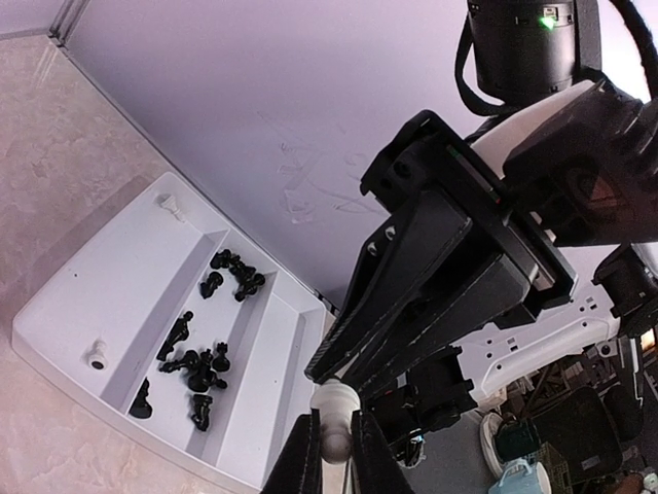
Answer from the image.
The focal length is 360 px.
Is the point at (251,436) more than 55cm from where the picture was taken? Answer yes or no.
No
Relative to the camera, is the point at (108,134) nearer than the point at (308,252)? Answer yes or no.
Yes
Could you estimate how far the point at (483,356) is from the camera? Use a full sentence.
The estimated depth of the point at (483,356) from the camera is 37.7cm.
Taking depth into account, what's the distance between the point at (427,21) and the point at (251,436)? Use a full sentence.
The real-world distance between the point at (427,21) and the point at (251,436) is approximately 52.2cm.
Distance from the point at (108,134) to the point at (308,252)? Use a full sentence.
The direct distance between the point at (308,252) and the point at (108,134) works out to 35.7cm.
